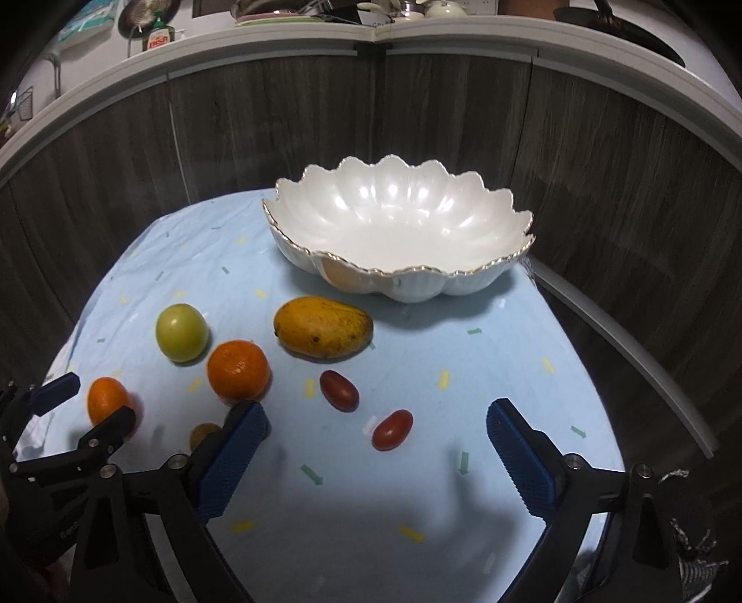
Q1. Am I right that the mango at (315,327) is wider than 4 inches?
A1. nope

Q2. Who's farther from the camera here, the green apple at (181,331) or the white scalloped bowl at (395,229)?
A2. the white scalloped bowl

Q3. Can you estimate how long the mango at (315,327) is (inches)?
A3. That's around 2.9 inches.

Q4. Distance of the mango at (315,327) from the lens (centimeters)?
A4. It's 19.8 centimeters away.

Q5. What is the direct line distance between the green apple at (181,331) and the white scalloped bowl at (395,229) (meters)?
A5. Roughly 0.271 meters.

